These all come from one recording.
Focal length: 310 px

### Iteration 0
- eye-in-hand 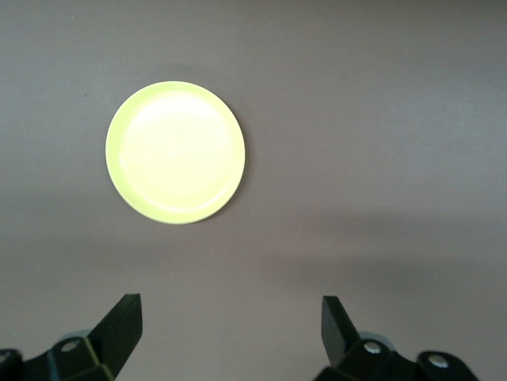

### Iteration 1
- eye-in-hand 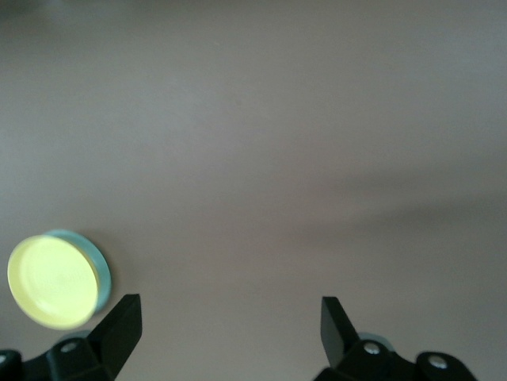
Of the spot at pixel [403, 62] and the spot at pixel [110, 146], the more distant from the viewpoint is the spot at pixel [110, 146].
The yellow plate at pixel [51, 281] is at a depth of 60.6 cm.
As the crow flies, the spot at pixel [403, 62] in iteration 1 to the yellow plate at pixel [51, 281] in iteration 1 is 74.8 cm.
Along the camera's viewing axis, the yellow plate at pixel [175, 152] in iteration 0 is 41.1 cm out.
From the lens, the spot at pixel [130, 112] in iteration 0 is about 40.2 cm away.
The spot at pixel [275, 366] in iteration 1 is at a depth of 59.1 cm.
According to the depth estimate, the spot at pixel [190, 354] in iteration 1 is 61.3 cm from the camera.
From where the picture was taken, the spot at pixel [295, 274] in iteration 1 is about 55.0 cm away.
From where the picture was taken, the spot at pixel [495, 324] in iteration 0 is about 42.5 cm away.
